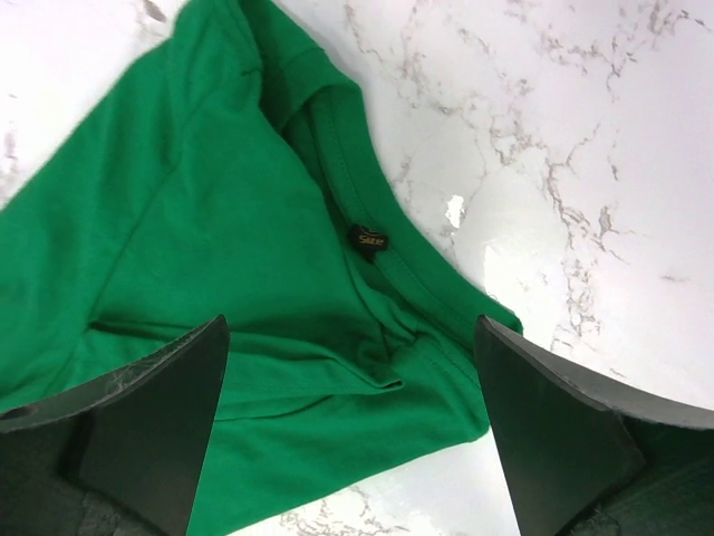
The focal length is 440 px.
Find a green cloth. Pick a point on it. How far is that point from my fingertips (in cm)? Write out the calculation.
Where the fingertips would meet: at (349, 330), depth ≈ 14.9 cm
Green cloth: at (209, 190), depth ≈ 20.3 cm
Ahead = object depth - fingertip depth = 20.3 - 14.9 = 5.4 cm
Right of the fingertips ≈ -6.6 cm
Down from the fingertips ≈ -5.7 cm
Straight-line distance = √(ahead² + right² + down²) = √(5.4² + (-6.6)² + (-5.7)²) = 10.3 cm
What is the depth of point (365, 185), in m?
0.20
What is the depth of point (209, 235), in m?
0.21
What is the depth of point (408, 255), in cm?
20.3
